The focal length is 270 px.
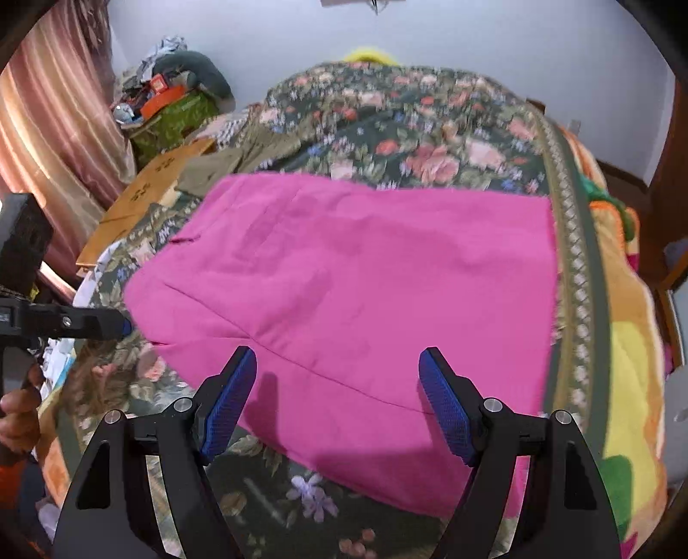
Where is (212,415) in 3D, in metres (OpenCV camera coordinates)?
(-0.038, 0.040, 0.068)

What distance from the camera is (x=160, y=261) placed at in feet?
0.670

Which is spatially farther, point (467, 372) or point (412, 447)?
point (467, 372)

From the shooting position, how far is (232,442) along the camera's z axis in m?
0.117

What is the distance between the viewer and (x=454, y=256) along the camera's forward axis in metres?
0.191

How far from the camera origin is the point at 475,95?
0.324 meters

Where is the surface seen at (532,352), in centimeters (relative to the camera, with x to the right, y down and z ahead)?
(13.0, 4.4, 13.7)

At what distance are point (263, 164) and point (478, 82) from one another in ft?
1.514

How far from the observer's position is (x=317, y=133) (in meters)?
0.326

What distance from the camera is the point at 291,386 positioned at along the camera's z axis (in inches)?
5.54

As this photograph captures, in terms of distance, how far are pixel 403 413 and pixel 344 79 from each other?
0.697 meters

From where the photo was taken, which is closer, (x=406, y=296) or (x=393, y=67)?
(x=406, y=296)

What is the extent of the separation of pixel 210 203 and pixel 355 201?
6.12 inches

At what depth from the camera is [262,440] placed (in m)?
0.119

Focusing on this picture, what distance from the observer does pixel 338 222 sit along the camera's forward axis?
0.230m

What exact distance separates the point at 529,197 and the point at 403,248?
0.156 m

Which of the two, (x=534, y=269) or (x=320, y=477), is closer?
(x=320, y=477)

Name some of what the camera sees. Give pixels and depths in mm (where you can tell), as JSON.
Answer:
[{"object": "wooden board", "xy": [142, 198], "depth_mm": 571}, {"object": "yellow-orange blanket", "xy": [624, 344]}]
